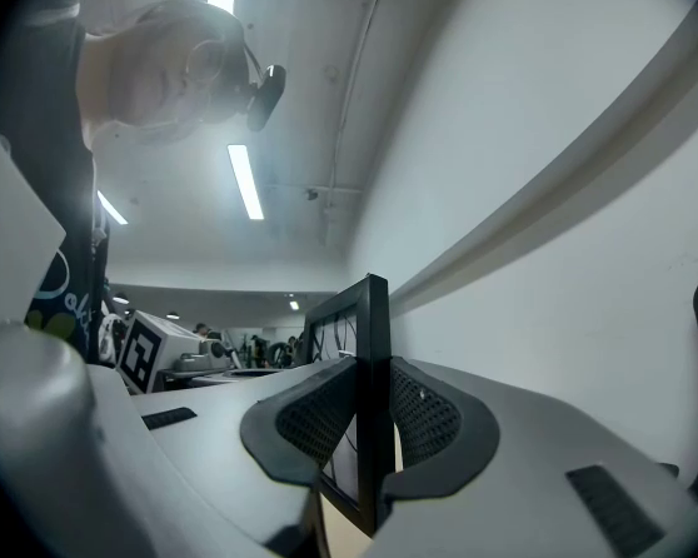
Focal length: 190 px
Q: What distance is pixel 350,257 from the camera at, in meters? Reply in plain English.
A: The range from the camera to pixel 350,257 is 3.08 m.
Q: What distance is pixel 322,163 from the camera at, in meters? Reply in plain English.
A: The range from the camera to pixel 322,163 is 1.99 m.
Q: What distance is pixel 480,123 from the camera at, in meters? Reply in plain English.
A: The range from the camera to pixel 480,123 is 0.53 m.
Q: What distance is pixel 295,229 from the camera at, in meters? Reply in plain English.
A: The range from the camera to pixel 295,229 is 3.15 m.
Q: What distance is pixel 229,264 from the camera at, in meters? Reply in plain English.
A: The range from the camera to pixel 229,264 is 3.24 m.
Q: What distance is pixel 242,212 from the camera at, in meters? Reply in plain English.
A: The range from the camera to pixel 242,212 is 2.68 m.
